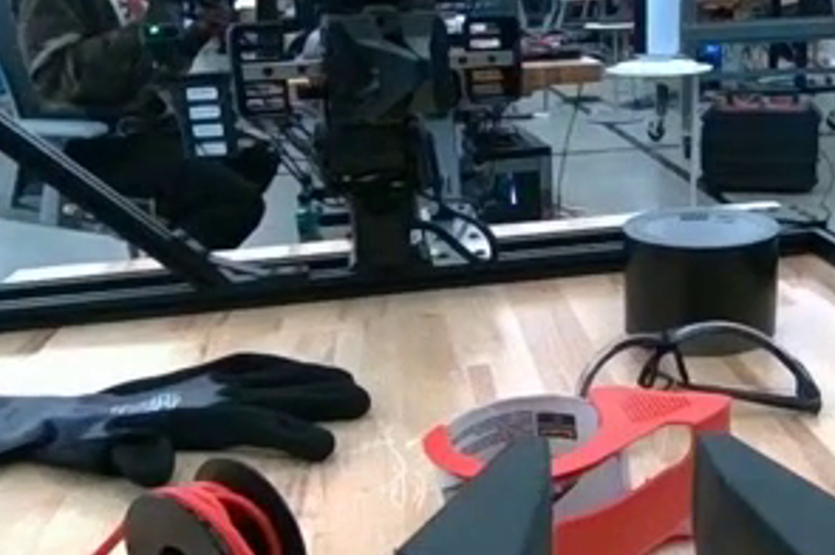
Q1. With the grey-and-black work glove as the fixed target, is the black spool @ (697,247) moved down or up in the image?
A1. down

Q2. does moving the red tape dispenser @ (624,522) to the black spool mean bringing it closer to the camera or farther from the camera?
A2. farther

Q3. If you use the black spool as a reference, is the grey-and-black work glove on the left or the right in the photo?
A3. left

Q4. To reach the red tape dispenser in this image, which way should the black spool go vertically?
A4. down

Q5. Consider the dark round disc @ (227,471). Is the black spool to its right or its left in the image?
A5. right

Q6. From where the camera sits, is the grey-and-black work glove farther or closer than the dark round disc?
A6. farther

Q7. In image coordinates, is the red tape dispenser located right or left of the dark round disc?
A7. right

